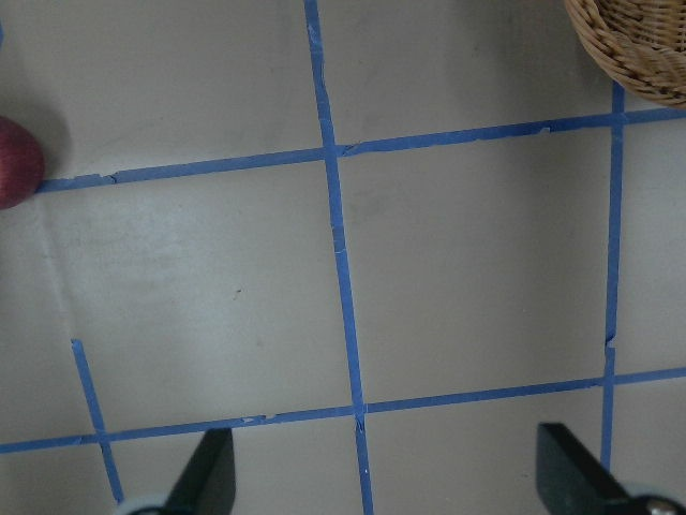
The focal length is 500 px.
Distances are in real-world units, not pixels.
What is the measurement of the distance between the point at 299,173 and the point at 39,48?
0.726ft

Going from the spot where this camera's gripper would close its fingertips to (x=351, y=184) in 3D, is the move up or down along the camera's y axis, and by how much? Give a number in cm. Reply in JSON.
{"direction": "up", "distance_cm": 11.9}

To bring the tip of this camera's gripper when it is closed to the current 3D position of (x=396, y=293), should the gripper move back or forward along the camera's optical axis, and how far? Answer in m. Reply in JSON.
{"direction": "forward", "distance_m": 0.281}

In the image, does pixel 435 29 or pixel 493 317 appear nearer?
pixel 435 29

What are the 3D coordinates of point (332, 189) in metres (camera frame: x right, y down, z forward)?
(-0.010, -0.057, 0.416)

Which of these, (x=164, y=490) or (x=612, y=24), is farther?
(x=164, y=490)

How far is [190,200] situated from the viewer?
1.364ft

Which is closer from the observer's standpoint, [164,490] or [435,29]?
[435,29]

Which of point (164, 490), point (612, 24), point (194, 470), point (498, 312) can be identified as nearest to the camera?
point (194, 470)

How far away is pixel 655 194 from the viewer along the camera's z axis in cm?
42.3

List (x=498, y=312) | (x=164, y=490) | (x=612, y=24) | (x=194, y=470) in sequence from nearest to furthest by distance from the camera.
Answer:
(x=194, y=470), (x=612, y=24), (x=498, y=312), (x=164, y=490)

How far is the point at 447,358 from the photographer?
18.09 inches

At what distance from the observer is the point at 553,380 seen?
46.8cm

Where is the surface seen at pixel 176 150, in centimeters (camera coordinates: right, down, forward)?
(-13.7, -8.7, 40.5)

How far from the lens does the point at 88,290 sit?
435 millimetres

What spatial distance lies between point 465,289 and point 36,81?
390 millimetres

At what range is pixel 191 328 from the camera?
44.6 cm

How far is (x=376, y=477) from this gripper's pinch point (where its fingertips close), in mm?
369

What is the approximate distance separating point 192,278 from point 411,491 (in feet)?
0.984

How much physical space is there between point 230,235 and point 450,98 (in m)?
0.213

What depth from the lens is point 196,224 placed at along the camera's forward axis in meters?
0.421

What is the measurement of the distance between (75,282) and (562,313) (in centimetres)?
43.1

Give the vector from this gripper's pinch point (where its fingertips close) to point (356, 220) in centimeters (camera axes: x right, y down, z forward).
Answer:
(-0.2, -8.9, 26.3)

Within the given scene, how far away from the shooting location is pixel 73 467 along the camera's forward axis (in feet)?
1.580

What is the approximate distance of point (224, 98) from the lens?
395mm

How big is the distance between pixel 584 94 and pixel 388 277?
217mm

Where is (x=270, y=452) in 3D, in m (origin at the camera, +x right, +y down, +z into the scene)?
(-0.072, 0.188, 0.482)
